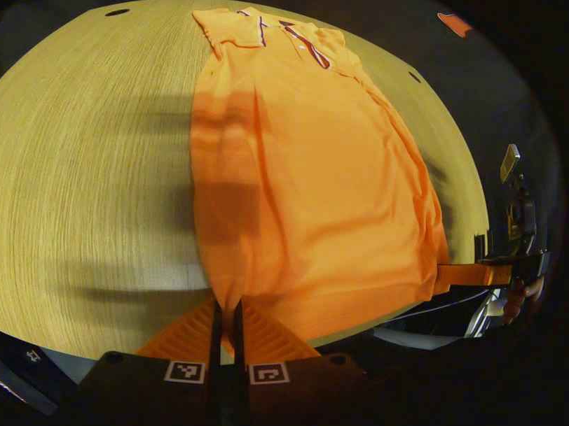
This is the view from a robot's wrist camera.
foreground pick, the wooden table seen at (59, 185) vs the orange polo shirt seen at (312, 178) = The wooden table
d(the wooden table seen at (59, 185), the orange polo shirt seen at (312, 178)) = 21.8 cm
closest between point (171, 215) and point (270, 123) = Point (171, 215)
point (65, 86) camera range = 11.2 cm
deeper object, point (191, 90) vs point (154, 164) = Point (191, 90)
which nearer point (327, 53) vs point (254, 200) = Point (254, 200)
